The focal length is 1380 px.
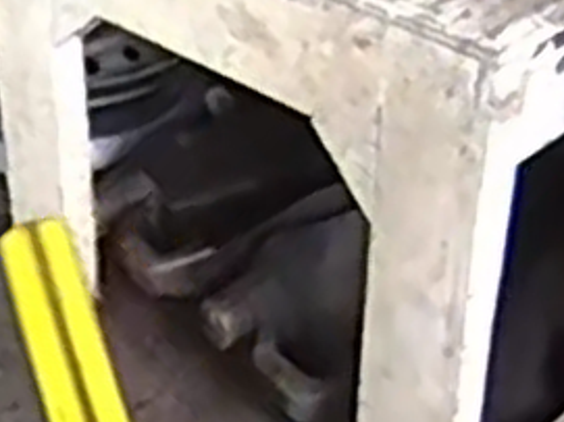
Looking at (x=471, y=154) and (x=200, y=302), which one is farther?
(x=200, y=302)

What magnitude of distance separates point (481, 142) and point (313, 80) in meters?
0.130

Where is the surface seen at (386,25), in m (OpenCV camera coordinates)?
(0.062, -0.111, 0.829)

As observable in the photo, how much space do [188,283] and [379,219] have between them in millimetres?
314

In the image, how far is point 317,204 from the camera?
1.228 meters

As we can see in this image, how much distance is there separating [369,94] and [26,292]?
0.637 meters

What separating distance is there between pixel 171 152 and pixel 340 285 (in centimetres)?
22.1

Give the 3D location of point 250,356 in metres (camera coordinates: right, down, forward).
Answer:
(-0.025, 0.117, 1.117)

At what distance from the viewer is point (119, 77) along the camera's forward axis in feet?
4.410

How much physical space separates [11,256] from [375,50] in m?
0.617

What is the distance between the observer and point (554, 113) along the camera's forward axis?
0.851m

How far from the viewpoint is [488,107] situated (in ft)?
2.649

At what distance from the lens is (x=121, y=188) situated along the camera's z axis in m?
1.230

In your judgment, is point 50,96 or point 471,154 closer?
point 471,154

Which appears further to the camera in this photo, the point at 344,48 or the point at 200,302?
the point at 200,302

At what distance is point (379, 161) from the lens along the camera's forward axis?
0.880 metres

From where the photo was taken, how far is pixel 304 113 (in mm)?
910

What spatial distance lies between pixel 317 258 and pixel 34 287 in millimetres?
963

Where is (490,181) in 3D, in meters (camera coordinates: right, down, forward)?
(0.122, -0.017, 0.828)

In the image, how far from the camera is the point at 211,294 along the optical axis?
1167mm

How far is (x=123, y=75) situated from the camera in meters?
1.344
